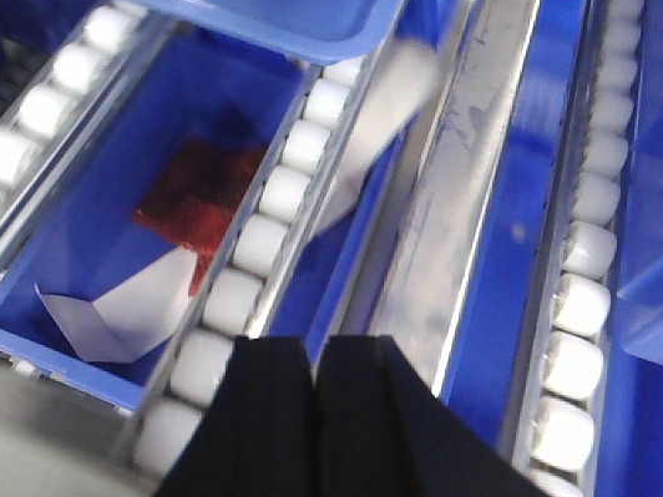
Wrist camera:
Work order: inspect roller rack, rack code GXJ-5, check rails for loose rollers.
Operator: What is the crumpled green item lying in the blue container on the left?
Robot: The crumpled item there is dark red, not green, and exactly what it is isn't clear.
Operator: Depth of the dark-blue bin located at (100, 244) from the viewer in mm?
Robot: ~823 mm
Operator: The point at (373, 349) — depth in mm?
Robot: ~112 mm
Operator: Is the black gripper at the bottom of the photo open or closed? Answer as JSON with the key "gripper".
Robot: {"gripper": "closed"}
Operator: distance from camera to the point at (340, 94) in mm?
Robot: ~385 mm
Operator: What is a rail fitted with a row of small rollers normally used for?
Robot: It lets boxes or bins roll or slide along easily.
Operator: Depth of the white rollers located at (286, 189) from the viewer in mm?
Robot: ~338 mm
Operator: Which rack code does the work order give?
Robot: GXJ-5
